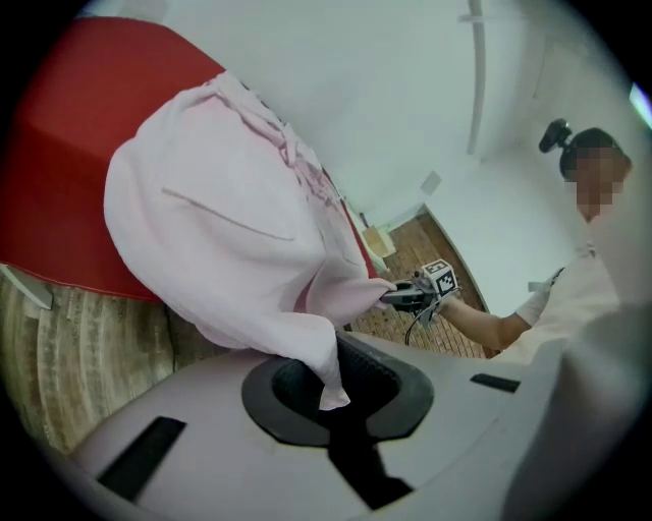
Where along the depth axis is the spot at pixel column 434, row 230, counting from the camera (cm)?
Approx. 143.4 centimeters
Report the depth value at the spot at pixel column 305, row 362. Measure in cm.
Approx. 8.2 centimeters
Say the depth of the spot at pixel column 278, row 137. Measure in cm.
Approx. 29.5 centimeters
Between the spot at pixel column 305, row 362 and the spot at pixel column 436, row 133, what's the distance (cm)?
Approx. 154.3 centimeters
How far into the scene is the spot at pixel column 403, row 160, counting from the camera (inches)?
Approx. 41.1 inches
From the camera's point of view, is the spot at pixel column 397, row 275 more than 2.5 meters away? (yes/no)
No
